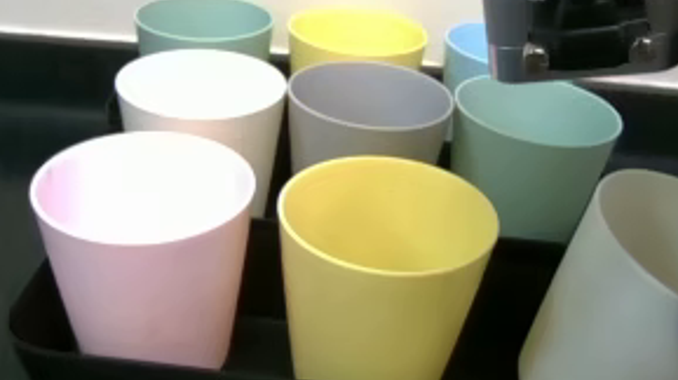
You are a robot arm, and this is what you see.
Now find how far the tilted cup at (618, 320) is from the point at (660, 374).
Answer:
2.2 centimetres
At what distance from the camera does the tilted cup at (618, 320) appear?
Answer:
23.0 centimetres
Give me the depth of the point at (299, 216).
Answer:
27.2 centimetres
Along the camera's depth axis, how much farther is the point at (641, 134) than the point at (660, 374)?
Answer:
25.8 centimetres
